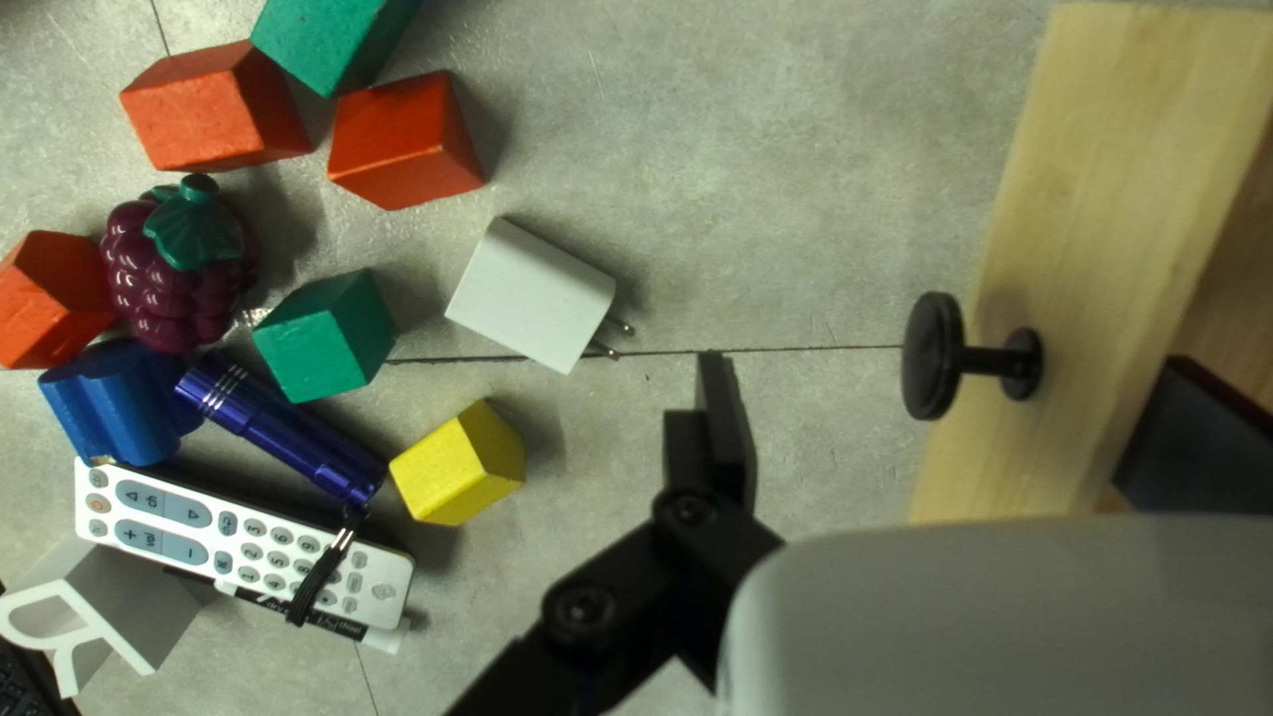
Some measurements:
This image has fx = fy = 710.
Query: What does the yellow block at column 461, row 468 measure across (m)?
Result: approximately 0.053 m
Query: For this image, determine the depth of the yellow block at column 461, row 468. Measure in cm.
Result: approximately 28.1 cm
